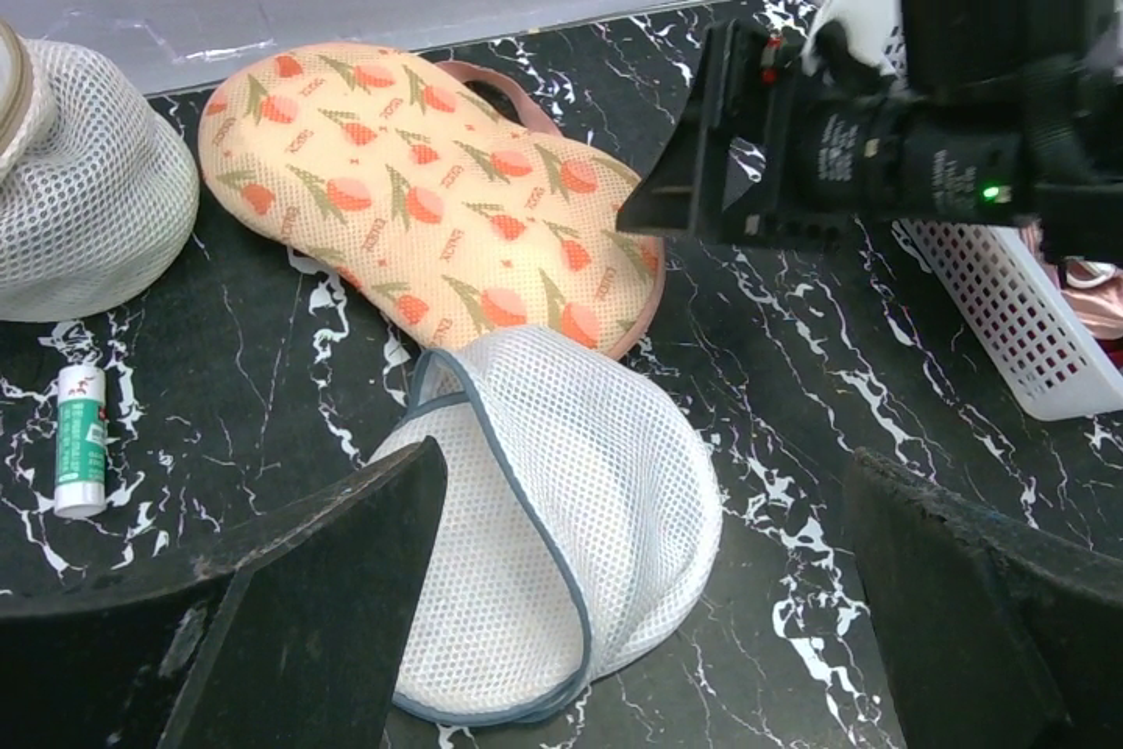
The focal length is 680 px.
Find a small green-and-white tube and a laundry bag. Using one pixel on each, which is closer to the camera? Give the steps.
Small green-and-white tube: pixel (80, 437), depth ≈ 34.4 cm
Laundry bag: pixel (420, 188), depth ≈ 41.1 cm
Comparison: 34.4 < 41.1
Closer: small green-and-white tube
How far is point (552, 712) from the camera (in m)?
0.319
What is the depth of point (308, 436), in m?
0.384
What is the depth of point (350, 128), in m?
0.425
